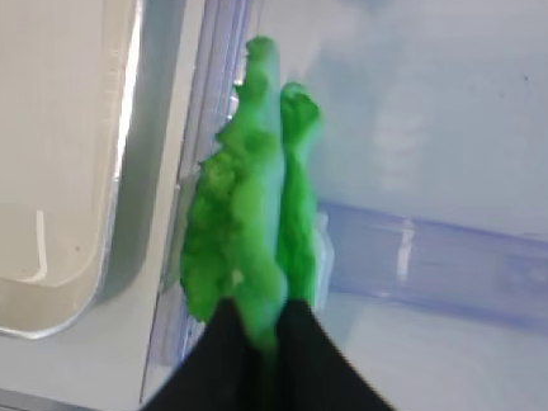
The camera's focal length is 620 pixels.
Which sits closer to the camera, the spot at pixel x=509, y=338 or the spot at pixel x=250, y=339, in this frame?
spot at pixel x=250, y=339
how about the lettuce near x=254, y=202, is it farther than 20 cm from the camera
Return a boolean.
False
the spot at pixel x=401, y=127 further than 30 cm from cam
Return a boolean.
False
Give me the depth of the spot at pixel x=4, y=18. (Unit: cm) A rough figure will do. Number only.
22
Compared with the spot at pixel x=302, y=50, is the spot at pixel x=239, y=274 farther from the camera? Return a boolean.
False
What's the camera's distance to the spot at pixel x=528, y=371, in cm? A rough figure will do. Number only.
23
